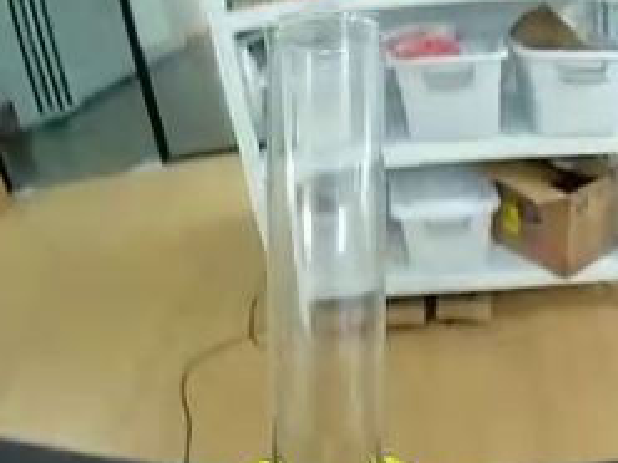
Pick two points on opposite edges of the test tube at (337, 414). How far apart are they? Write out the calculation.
True span: about 2.0 cm
Edges: (272, 414), (380, 414)
Span in pixels = 380 - 272 = 108 px
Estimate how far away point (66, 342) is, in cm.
189.6
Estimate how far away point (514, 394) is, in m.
1.34
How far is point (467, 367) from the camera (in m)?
1.45
